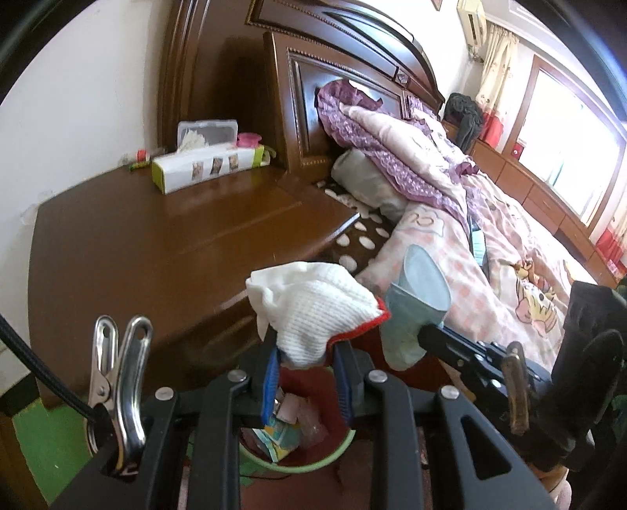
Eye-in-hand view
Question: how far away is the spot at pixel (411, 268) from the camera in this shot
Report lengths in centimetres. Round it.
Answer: 15 cm

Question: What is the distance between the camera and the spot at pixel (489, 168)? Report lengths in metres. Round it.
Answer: 1.70 m

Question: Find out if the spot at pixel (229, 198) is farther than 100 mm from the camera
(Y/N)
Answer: Y

